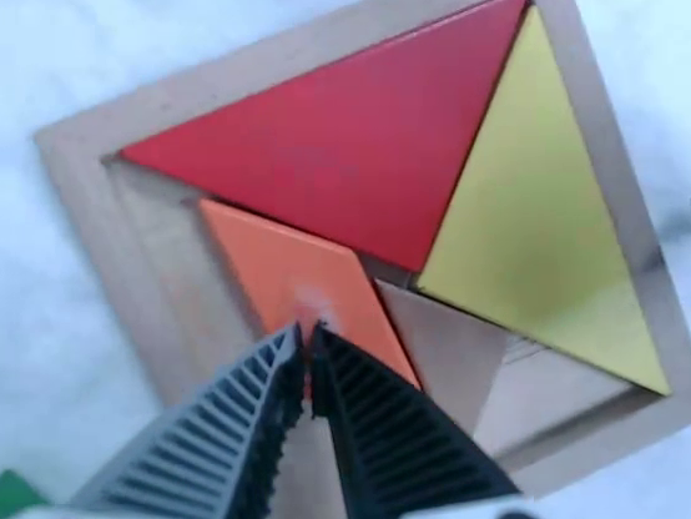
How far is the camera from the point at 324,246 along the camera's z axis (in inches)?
4.87

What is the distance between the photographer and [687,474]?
0.15 m

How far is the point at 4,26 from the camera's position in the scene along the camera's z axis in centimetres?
11.6

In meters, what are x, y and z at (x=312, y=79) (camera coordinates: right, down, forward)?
(-0.007, -0.038, 0.119)

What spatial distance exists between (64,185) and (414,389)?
0.272 feet

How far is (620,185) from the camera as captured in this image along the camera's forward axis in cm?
13.2

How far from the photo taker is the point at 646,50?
13.7cm

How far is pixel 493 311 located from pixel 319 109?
60 mm

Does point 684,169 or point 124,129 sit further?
point 684,169

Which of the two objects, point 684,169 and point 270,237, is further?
point 684,169

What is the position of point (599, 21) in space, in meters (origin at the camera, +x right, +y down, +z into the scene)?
(0.061, -0.057, 0.135)

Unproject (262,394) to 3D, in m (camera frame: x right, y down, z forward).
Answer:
(-0.015, 0.024, 0.101)

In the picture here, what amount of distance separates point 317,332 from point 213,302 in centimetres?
2.5

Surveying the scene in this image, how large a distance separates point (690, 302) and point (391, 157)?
0.09 meters

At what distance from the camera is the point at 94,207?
11.7 centimetres

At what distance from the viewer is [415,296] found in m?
0.13

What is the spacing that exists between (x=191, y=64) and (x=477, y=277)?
79 mm

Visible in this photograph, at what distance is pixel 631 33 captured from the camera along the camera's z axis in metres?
0.14

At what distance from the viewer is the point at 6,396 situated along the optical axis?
123mm

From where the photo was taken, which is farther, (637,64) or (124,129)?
(637,64)

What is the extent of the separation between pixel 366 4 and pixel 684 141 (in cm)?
8.6
